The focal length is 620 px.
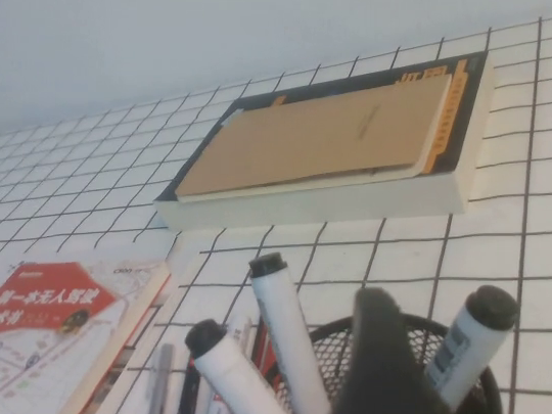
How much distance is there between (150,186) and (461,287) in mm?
377

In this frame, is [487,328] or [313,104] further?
[313,104]

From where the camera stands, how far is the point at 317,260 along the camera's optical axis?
0.45 meters

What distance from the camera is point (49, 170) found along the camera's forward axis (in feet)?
2.67

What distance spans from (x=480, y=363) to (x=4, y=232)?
0.63m

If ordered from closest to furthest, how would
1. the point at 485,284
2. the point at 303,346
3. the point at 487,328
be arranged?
1. the point at 487,328
2. the point at 303,346
3. the point at 485,284

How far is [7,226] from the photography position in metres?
0.72

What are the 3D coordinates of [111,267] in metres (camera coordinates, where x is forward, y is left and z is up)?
(0.510, 0.136, -0.050)

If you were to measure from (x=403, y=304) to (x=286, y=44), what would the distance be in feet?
1.50

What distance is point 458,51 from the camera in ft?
2.11

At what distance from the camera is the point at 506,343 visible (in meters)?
0.34

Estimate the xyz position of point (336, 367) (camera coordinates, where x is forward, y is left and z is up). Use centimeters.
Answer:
(25.6, -2.5, -6.7)

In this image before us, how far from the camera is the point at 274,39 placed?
2.487 feet

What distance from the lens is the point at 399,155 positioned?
440mm

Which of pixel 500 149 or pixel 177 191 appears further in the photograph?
pixel 177 191

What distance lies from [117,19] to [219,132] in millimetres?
316

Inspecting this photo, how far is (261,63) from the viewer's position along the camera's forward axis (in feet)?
2.58

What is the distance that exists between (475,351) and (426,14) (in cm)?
55.8

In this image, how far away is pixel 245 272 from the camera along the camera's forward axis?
47.2cm

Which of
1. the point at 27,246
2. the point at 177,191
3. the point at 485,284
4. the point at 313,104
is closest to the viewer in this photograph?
the point at 485,284

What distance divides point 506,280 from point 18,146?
79.8cm

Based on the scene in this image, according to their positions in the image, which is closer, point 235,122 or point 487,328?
point 487,328

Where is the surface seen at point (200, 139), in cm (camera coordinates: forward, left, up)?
(70.8, 8.6, 7.8)
